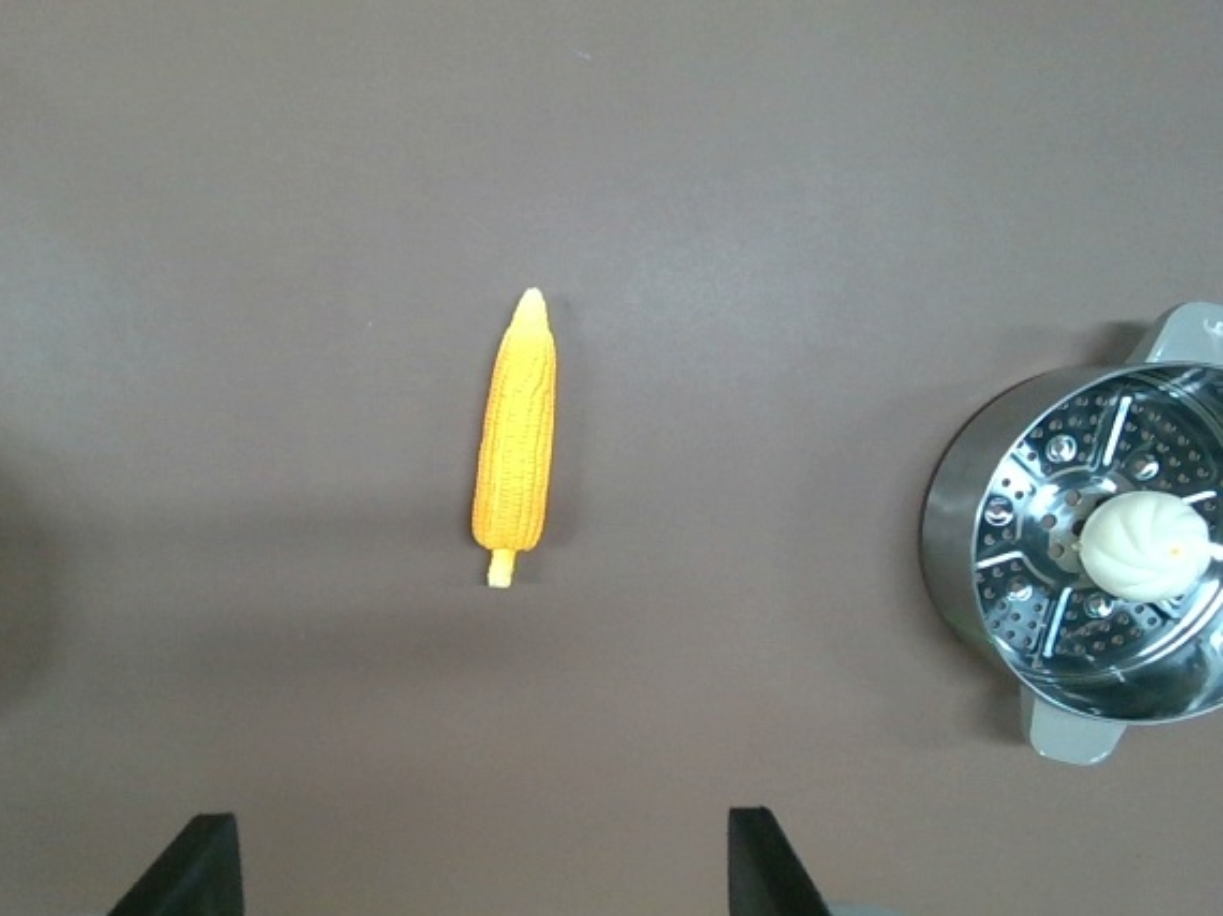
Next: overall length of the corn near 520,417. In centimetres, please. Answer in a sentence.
In real life, the corn near 520,417 is about 21.1 centimetres long.
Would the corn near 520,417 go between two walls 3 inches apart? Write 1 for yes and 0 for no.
1
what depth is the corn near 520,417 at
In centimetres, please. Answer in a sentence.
In this image, the depth of the corn near 520,417 is roughly 56.7 centimetres.
